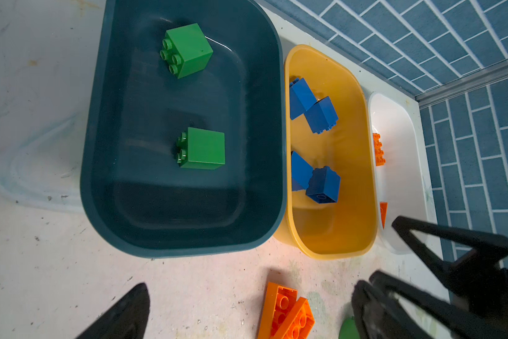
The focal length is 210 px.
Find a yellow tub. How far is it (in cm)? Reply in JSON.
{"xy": [332, 231], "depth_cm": 31.6}
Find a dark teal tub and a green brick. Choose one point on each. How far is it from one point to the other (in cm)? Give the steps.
Dark teal tub: at (159, 209), depth ≈ 20.5 cm
Green brick: at (186, 52), depth ≈ 21.2 cm
Offset in the image plane ≈ 15.0 cm
Depth offset = 21.2 - 20.5 = 0.7 cm
Distance = √(offset in the image plane² + depth offset²) = √(15.0² + 0.7²) = 15.0 cm
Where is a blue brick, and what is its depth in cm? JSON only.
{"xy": [497, 187], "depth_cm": 50.7}
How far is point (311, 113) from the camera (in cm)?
32.2
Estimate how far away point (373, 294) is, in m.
0.080
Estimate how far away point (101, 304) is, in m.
0.172
